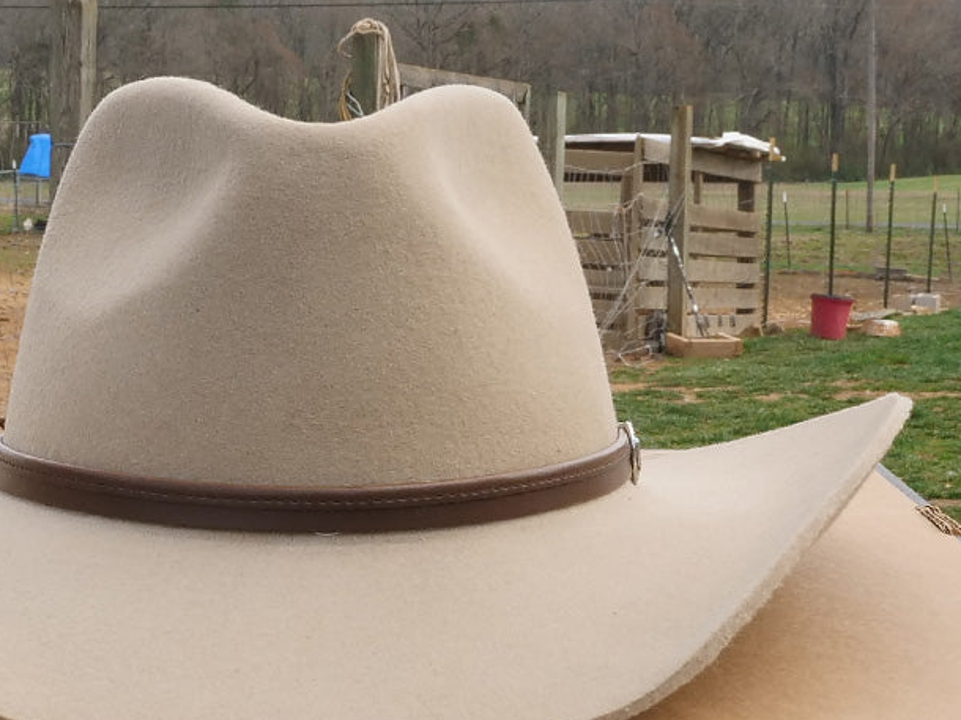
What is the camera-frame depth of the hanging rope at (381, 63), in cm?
263.4
